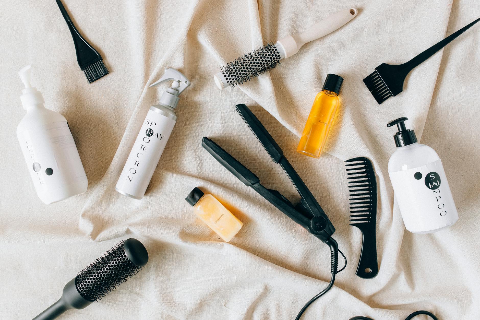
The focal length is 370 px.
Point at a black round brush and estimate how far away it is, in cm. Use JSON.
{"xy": [99, 278], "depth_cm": 56.7}
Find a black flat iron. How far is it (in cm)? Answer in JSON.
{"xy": [296, 212], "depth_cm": 57.5}
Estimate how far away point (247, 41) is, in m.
0.602
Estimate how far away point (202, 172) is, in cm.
61.9
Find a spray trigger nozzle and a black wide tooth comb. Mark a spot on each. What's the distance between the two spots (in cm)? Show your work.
Spray trigger nozzle: pixel (176, 79), depth ≈ 57.8 cm
Black wide tooth comb: pixel (364, 212), depth ≈ 60.2 cm
Offset in the image plane ≈ 37.1 cm
Depth offset = 60.2 − 57.8 = 2.4 cm
Straight-line distance = √(offset in the image plane² + depth offset²) = √(37.1² + 2.4²) = 37.2 cm
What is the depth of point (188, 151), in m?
0.615
